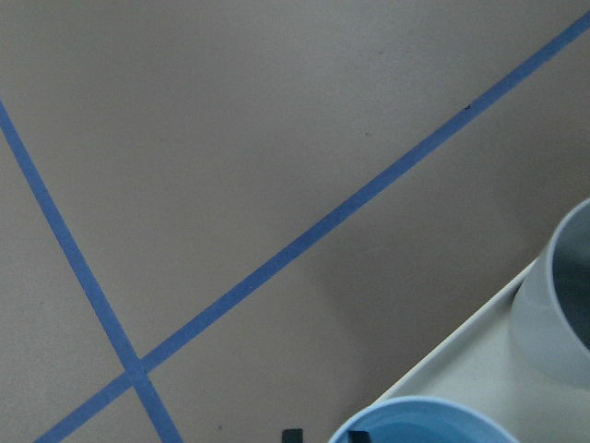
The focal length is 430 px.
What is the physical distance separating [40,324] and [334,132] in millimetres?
230

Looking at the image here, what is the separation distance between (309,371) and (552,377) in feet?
0.398

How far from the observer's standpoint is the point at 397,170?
27.5 centimetres

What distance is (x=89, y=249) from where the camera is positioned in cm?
29.0

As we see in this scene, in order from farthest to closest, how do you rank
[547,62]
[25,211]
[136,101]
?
1. [136,101]
2. [25,211]
3. [547,62]

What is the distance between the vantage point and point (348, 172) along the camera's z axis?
28.0 cm

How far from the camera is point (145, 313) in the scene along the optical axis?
0.265 m

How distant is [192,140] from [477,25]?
8.76 inches

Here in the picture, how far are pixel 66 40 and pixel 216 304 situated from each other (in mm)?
287

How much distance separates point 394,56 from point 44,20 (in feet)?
1.054

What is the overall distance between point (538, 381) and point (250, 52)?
0.292m

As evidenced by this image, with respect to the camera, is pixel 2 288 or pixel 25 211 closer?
pixel 2 288

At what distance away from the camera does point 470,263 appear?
244mm

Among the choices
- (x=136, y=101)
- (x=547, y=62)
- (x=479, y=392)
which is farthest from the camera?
(x=136, y=101)

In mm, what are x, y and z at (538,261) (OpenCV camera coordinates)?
(103, 16, 181)

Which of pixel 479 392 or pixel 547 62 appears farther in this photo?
pixel 547 62

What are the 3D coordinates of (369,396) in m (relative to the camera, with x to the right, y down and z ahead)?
(0.039, 0.091, 0.226)

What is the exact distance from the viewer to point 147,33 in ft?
1.193

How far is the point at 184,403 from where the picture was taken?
0.240m

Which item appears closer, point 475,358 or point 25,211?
point 475,358

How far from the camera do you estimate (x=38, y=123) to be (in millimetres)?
344

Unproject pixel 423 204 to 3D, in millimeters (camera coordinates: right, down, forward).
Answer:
(78, -12, 263)

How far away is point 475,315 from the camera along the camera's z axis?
0.230 meters
